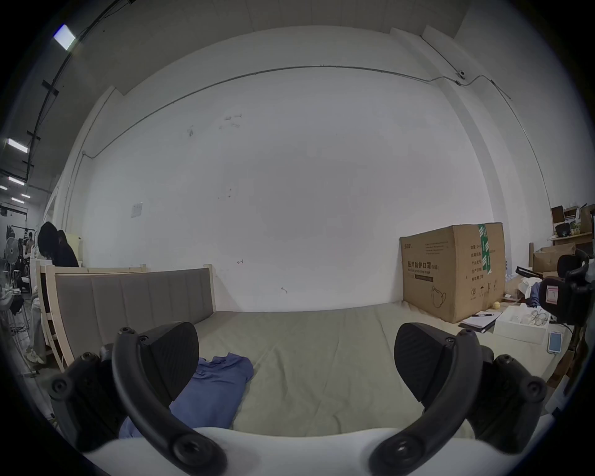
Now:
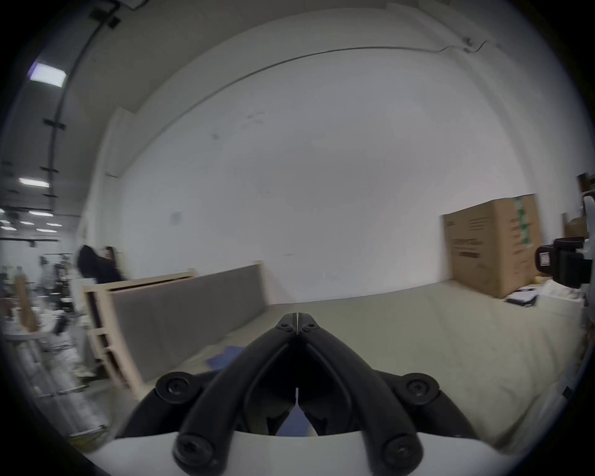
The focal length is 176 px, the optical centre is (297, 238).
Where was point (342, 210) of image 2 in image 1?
[298, 223]
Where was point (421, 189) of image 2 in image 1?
[381, 210]
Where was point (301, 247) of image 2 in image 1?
[252, 255]
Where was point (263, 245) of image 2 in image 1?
[215, 249]
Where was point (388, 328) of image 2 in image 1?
[329, 346]
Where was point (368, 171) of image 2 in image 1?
[329, 187]
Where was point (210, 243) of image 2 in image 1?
[165, 240]
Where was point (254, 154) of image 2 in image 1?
[221, 156]
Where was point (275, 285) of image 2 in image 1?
[223, 291]
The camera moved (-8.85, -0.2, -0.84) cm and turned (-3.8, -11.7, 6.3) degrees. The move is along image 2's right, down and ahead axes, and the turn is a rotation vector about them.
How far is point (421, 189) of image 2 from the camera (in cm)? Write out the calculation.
Match in image 1: (381, 210)
Lens distortion: too large to triangulate
Depth ≈ 113.1 cm
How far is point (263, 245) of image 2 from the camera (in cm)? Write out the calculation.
Match in image 1: (215, 249)
Lens distortion: too large to triangulate
Depth ≈ 148.3 cm
